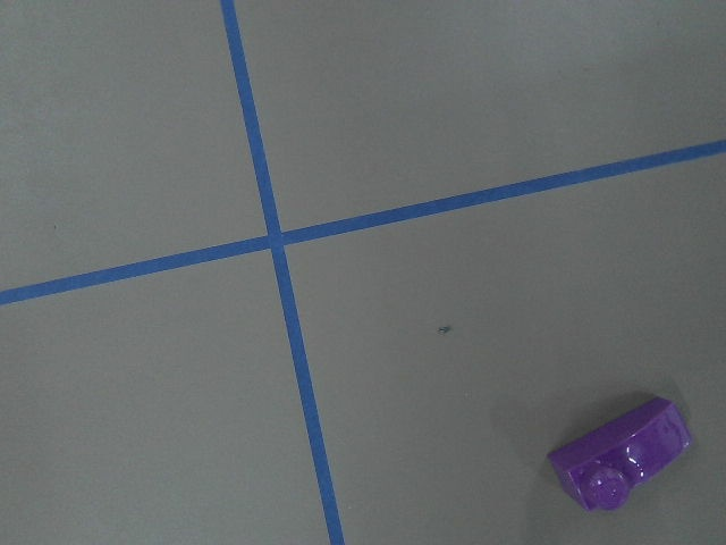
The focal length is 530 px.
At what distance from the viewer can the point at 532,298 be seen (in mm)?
391

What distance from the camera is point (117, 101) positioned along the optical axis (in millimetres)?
394

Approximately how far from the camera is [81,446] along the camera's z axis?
38.0 cm

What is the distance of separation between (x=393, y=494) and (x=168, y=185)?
11.01 inches

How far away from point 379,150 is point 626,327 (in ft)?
0.741

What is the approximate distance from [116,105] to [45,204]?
9.0 cm

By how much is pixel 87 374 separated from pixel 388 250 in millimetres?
237

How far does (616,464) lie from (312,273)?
24.6 centimetres

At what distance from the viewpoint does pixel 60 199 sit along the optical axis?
38.9cm

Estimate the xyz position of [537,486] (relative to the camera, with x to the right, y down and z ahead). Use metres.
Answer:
(0.127, 0.154, 0.385)

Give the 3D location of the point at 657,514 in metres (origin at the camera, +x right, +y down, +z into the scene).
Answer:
(0.216, 0.176, 0.385)

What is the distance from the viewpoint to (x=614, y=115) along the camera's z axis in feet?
1.308

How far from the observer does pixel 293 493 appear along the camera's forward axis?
38.1 cm

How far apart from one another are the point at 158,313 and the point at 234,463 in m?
0.122

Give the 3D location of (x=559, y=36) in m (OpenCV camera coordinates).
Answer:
(0.150, -0.182, 0.401)

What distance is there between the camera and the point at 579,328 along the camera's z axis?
1.281 ft

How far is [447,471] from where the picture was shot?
0.384 m

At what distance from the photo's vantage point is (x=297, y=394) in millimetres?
385
